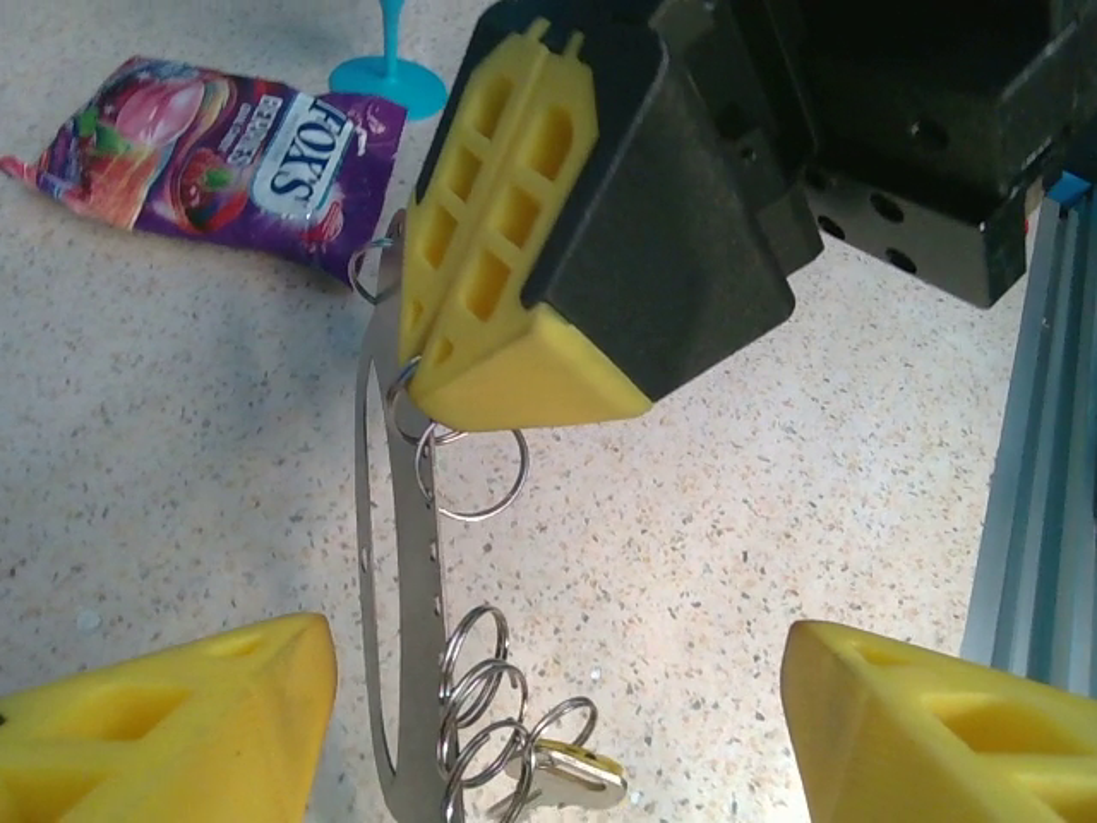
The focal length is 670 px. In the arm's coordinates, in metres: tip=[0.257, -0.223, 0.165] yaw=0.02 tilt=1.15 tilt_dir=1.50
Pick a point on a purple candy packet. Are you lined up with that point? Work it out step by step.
Purple candy packet: at (204, 148)
Spot straight below the gripper: (465, 807)
Error right in the image ≈ -0.155 m
Error up in the image ≈ 0.265 m
Image right, in the arm's axes = (cos(yaw), sin(yaw)) = (cos(0.02), sin(0.02)) = (1.000, 0.020)
Image up, in the arm's axes = (-sin(yaw), cos(yaw)) = (-0.020, 1.000)
Move = error right × image right + error up × image up = -0.155 × (1.000, 0.020) + 0.265 × (-0.020, 1.000) = (-0.160, 0.262) m
Target = tip + move = (0.257, -0.223) + (-0.160, 0.262) = (0.097, 0.039) m
Distance to move = √((-0.160)² + 0.262²) = 0.307 m
Lined up (within 0.02 m)? 0.307 ≥ 0.02, so no
